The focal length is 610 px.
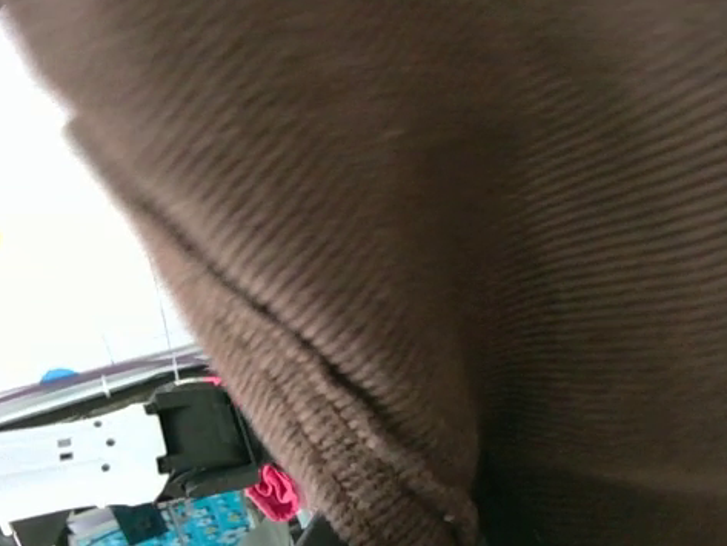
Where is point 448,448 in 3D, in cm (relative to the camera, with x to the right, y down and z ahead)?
(1.1, 2.3, 7.9)

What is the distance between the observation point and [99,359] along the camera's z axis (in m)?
0.864

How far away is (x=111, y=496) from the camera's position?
0.451m

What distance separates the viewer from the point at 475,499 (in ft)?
0.245

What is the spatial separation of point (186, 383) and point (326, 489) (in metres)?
0.474

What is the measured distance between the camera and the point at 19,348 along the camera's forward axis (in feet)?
2.590

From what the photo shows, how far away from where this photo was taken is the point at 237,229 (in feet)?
0.265

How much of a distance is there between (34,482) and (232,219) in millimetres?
421

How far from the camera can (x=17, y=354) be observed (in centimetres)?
79.6

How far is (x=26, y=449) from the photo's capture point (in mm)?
427

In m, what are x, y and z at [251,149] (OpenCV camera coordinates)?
(-0.014, -0.016, 0.080)

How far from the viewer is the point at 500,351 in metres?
0.105

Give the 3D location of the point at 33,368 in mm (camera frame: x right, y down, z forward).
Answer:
(-435, 125, 825)

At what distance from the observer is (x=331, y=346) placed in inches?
3.12

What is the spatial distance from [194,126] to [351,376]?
3.8 centimetres
